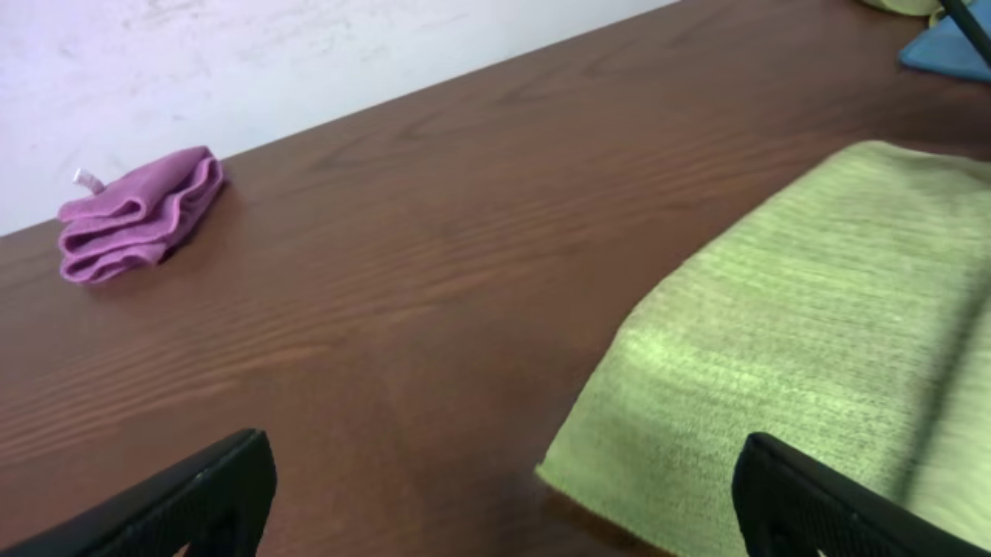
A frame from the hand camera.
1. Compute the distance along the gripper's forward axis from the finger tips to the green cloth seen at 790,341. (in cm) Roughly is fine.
That'd be 14 cm.
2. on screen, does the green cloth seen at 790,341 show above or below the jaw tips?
The green cloth seen at 790,341 appears above the jaw tips in the picture.
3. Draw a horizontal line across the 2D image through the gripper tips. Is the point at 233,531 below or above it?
In the 2D image, the point at 233,531 is below the gripper tips.
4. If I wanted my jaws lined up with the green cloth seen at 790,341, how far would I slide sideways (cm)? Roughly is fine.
Around 15 cm right.
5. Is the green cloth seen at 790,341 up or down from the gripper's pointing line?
The gripper should go down.
